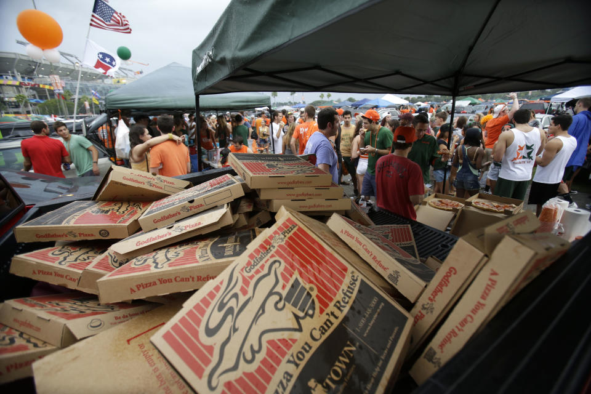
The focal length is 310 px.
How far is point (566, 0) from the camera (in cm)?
199.6
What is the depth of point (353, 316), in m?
1.505
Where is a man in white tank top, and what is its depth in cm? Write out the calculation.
Pixel: (552, 162)
Opposite edges: (536, 213), (567, 114)
Span in pixels = sqrt((567 - 536)**2 + (213 - 114)**2) = 104 px
Real span ~ 132.2 cm
Depth = focal length * real span / span in pixels = 310 * 132.2 / 104 = 394.1 cm
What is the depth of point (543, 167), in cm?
405.0
